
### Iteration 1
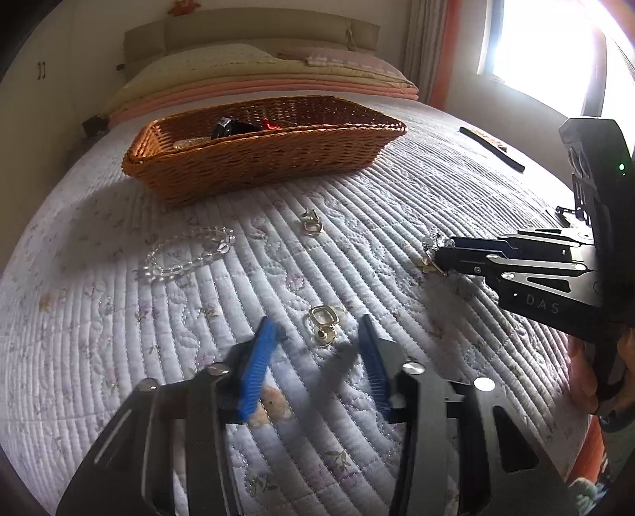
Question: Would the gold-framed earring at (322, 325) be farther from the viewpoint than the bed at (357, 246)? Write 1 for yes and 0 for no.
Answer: 0


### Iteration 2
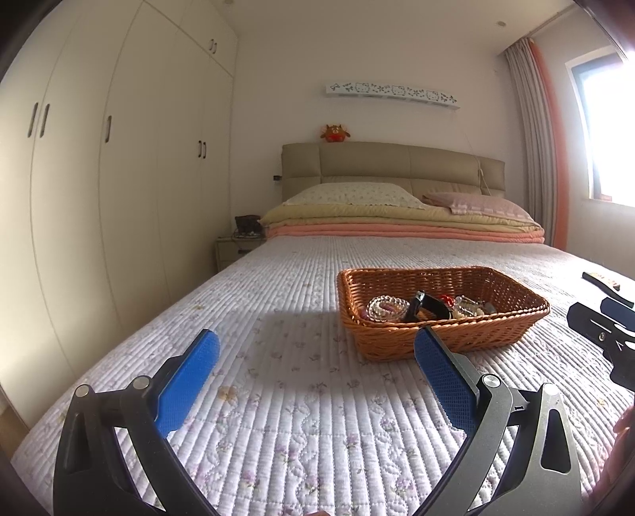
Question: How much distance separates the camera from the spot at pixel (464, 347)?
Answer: Roughly 23.3 cm.

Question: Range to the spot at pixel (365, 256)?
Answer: It's 74.0 cm away.

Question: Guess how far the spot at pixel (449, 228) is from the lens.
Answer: It's roughly 112.5 cm from the lens.

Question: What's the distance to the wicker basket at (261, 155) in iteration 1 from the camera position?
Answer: It's about 18.1 cm away.

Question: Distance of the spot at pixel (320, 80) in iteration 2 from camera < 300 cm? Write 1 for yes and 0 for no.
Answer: 1

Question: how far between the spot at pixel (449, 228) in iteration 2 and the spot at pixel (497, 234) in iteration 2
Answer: Approximately 33.5 cm.

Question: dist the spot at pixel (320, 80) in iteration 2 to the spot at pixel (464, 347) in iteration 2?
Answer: Around 212.7 cm, point to point.

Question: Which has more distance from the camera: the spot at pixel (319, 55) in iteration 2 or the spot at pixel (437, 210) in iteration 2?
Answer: I think the spot at pixel (319, 55) in iteration 2.

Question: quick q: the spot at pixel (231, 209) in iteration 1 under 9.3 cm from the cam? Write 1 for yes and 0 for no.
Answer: 0

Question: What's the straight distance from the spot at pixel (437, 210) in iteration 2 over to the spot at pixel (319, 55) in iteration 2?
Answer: Looks like 167.7 cm.

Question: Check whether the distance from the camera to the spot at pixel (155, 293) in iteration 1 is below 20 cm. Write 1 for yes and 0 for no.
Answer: 1

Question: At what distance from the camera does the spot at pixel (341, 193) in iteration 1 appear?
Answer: I'd say 22.2 cm.

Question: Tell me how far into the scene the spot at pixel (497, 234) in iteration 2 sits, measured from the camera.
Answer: 109.4 cm, roughly.

